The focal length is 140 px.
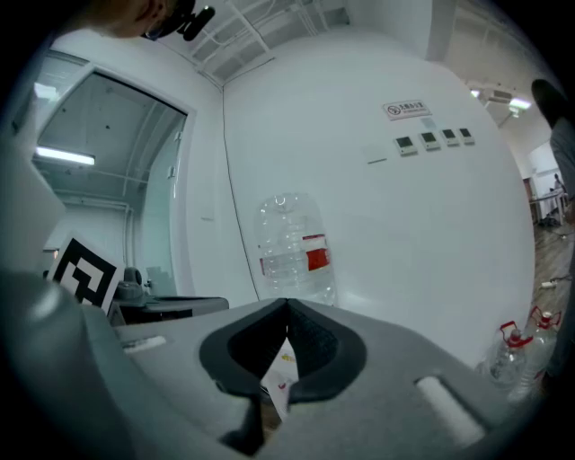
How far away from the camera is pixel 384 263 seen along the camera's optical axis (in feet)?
1.545

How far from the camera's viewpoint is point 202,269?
743mm

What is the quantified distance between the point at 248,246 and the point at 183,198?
1.740ft

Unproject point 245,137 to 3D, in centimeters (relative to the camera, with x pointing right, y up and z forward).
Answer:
(-30.0, 66.4, 83.1)

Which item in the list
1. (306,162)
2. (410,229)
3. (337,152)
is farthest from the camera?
(306,162)

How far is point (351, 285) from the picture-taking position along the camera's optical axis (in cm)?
52.4

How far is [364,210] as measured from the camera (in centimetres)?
51.7

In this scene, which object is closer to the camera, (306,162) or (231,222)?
(306,162)

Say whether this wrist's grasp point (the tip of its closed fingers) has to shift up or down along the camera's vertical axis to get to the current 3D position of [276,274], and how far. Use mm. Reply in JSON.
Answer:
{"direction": "down", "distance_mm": 83}

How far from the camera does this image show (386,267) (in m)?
0.467

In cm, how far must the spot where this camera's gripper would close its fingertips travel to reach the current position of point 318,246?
32.3

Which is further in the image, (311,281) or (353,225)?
(353,225)

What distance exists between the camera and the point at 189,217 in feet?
2.432

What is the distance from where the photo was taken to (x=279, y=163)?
0.698 meters

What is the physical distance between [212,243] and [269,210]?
0.616 metres

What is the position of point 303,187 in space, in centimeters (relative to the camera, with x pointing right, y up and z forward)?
(7.4, 20.8, 63.6)

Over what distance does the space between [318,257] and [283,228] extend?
0.139 meters

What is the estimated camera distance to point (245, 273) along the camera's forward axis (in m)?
0.764

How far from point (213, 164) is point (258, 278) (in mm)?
931

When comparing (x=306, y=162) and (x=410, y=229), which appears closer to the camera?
(x=410, y=229)

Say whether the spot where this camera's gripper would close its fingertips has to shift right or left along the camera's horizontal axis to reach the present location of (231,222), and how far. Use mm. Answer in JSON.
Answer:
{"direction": "left", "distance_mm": 355}

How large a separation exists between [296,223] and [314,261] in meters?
0.128

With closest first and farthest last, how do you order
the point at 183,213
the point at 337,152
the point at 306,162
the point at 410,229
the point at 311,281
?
the point at 311,281 < the point at 410,229 < the point at 337,152 < the point at 306,162 < the point at 183,213

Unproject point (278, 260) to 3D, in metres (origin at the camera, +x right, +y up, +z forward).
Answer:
(-0.030, -0.094, 0.405)

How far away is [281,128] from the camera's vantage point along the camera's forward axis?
706 millimetres

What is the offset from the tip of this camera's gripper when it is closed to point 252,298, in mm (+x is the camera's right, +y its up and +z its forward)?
(-206, -354, 636)

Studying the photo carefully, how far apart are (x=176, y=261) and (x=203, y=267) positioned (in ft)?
0.548
